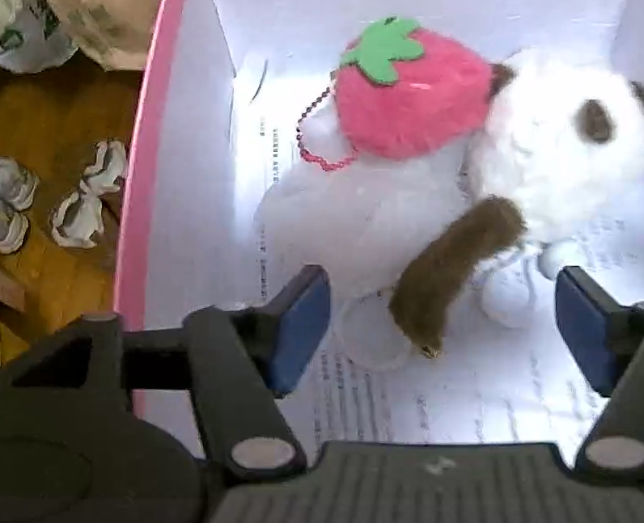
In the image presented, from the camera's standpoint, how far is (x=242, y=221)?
267 mm

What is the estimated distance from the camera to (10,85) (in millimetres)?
1219

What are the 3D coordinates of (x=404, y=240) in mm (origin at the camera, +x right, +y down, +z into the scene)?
(29, -8, 215)

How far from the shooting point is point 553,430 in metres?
0.22

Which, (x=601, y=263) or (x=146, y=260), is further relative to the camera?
(x=601, y=263)

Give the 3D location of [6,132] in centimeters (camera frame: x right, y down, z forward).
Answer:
(-69.3, -23.6, 116.2)

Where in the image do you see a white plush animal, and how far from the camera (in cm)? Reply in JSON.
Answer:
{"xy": [560, 141], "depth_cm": 19.4}

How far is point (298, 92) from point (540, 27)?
0.402 feet

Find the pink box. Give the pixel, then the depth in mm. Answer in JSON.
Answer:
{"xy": [139, 157], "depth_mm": 163}

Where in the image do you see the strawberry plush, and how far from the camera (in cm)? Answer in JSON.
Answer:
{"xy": [410, 100], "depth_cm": 19.6}

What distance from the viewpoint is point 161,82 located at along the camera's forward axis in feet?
0.60

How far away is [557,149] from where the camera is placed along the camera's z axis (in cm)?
19.5

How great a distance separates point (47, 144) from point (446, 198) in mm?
1118

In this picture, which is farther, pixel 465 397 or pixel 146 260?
pixel 465 397

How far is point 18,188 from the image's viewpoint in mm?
1062

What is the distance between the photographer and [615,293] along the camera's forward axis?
23.2cm

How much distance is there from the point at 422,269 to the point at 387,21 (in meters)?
0.09

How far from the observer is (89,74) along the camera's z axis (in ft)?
3.89

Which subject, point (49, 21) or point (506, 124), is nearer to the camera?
point (506, 124)

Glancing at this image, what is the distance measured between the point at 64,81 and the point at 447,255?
121.5 cm
